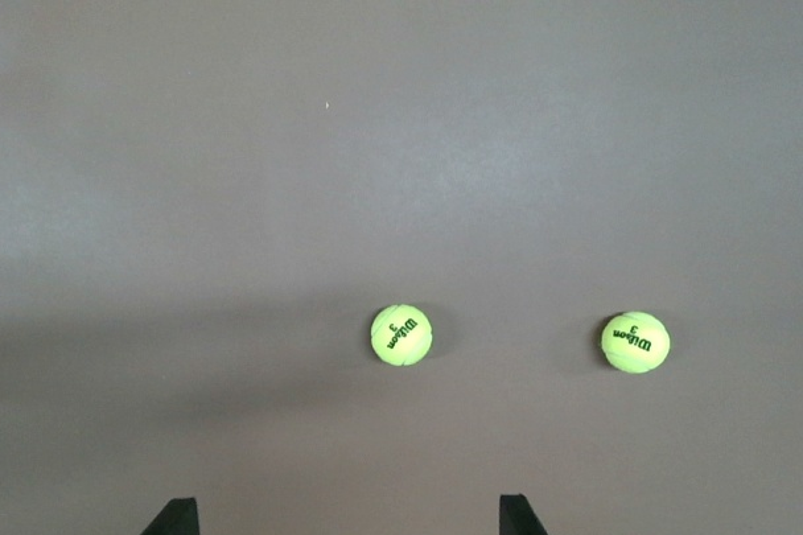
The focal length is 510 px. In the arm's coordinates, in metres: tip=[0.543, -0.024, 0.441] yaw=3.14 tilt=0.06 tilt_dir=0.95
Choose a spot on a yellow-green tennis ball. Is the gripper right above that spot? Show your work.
Yellow-green tennis ball: at (402, 333)
Where the gripper would land: (383, 311)
Error right in the image ≈ 0.020 m
Error up in the image ≈ -0.020 m
Image right, in the arm's axes = (cos(yaw), sin(yaw)) = (cos(3.14), sin(3.14)) = (-1.000, 0.002)
Image up, in the arm's axes = (-sin(yaw), cos(yaw)) = (-0.002, -1.000)
Move = error right × image right + error up × image up = 0.020 × (-1.000, 0.002) + (-0.020) × (-0.002, -1.000) = (-0.020, 0.020) m
Target = tip + move = (0.543, -0.024) + (-0.020, 0.020) = (0.523, -0.004) m
Length of the move = √((-0.020)² + 0.020²) = 0.028 m
Lined up (within 0.02 m)? 0.028 ≥ 0.02, so no
